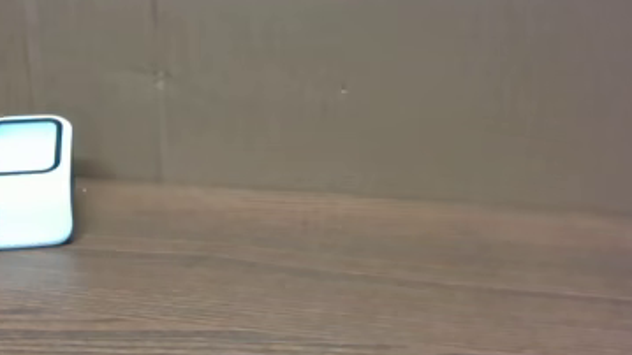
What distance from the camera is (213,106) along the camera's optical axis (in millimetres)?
610

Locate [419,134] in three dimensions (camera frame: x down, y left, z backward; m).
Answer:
(-0.044, -0.104, -0.618)

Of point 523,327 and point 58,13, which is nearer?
point 523,327

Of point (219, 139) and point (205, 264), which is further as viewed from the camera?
point (219, 139)

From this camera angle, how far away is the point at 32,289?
425mm

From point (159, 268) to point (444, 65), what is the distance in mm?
339

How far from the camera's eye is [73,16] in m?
0.577

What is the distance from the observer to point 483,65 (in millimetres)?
592

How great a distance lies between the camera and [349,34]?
1.911 feet

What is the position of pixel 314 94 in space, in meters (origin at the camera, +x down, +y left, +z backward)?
(-0.086, 0.004, -0.604)

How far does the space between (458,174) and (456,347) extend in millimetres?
257

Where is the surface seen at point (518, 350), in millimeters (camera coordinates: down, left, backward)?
(122, -139, -418)

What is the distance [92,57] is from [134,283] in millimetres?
278

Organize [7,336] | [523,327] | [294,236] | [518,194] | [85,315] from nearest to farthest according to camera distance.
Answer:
[7,336]
[85,315]
[523,327]
[294,236]
[518,194]

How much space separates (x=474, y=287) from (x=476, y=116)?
0.642 ft

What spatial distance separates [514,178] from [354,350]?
0.317 m

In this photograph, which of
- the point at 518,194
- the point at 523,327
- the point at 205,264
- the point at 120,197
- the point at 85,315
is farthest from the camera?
the point at 518,194

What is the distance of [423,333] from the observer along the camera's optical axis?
1.391 ft

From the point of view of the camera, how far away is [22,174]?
473mm

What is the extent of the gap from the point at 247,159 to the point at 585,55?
34.2 centimetres

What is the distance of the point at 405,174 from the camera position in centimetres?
63.5

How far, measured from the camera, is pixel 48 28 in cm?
58.2

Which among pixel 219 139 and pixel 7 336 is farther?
pixel 219 139
